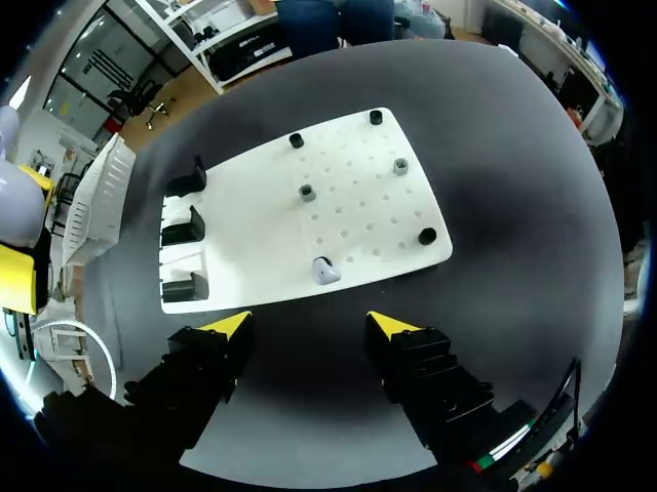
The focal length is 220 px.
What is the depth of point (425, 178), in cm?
15.8
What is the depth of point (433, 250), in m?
0.144
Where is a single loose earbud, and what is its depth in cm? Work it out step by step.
Position in the image: (324, 272)
Edge pixels: (321, 257), (329, 283)
Size in the image = √((329 − 321)² + (283 − 257)²) = 27 px
Actual size ≈ 1.7 cm
Depth = focal length × actual size / size in the image = 220 × 1.7 / 27 = 13.9 cm
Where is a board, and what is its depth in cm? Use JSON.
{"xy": [350, 205], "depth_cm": 16.9}
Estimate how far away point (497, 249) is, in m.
0.133
